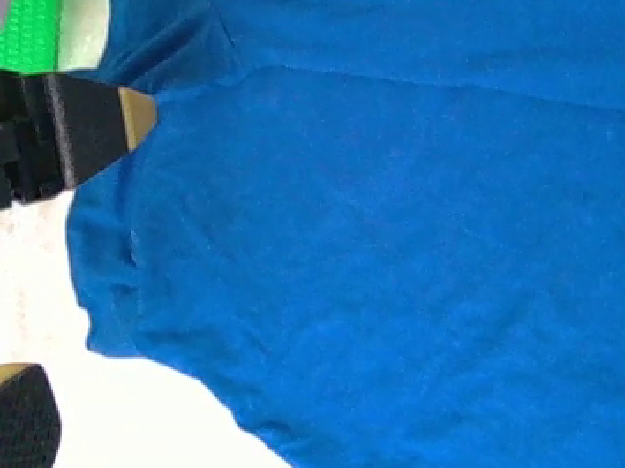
Input: Which way should I jog the tool to line it up with the cloth @ (534, 147), left or right?
Output: Right.
Input: how much further forward from the gripper tips to the cloth @ (534, 147)
[centimeters] Round it.
Output: 19 cm.
